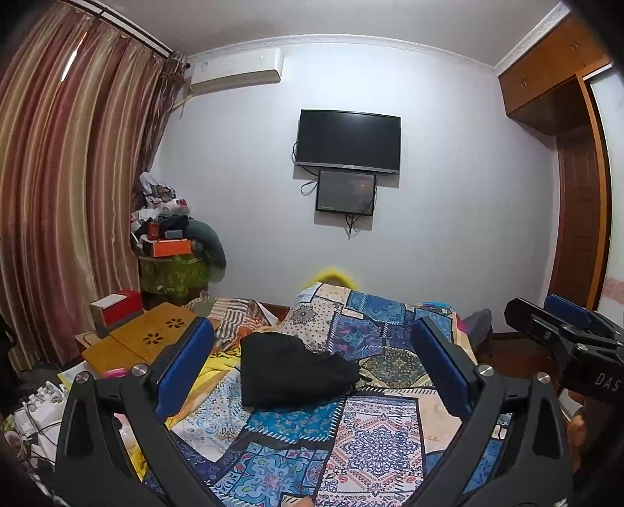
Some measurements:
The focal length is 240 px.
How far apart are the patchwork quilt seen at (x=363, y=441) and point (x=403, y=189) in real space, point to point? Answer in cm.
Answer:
around 154.4 centimeters
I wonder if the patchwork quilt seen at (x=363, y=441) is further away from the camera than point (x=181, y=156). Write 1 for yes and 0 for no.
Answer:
0
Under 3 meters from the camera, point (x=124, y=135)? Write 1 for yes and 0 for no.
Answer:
1
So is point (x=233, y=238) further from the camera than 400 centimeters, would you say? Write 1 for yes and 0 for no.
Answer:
0
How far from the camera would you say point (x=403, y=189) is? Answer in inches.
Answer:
around 61.2 inches
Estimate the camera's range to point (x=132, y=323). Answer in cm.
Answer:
around 71.0 centimeters
